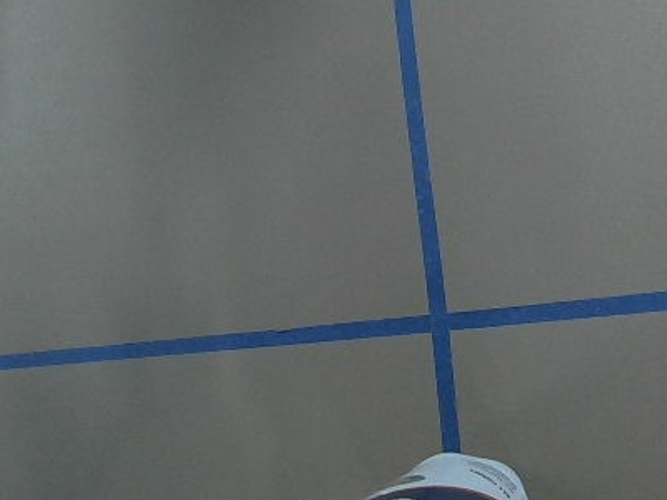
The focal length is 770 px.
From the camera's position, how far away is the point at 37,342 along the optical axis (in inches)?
20.78

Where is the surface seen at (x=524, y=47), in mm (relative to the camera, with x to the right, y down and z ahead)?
(110, -117, 444)

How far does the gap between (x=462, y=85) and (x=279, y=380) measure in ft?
0.681

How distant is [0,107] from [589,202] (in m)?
0.417

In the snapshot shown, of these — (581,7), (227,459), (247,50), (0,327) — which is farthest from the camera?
(0,327)

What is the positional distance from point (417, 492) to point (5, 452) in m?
0.357

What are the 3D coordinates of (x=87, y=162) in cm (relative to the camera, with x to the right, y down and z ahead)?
(-17.0, -6.1, 53.3)

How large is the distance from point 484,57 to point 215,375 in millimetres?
253

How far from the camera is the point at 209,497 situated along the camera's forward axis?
0.472 meters

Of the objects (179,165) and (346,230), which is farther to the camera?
(179,165)

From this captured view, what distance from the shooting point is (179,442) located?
0.484 m

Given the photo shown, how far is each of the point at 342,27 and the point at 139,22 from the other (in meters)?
0.150

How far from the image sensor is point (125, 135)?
0.526m

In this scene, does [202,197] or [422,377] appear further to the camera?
[202,197]

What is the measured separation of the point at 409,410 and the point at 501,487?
0.099 m

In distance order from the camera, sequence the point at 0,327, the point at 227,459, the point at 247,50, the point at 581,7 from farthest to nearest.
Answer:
the point at 0,327
the point at 247,50
the point at 227,459
the point at 581,7

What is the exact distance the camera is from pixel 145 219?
1.680 ft

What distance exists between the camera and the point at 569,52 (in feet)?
1.430

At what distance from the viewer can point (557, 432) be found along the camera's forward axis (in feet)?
1.352

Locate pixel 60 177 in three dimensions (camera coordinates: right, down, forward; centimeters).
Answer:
(-19.1, -5.1, 53.9)

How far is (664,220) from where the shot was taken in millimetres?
409

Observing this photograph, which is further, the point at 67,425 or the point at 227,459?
the point at 67,425

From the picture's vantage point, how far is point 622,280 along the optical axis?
1.350ft
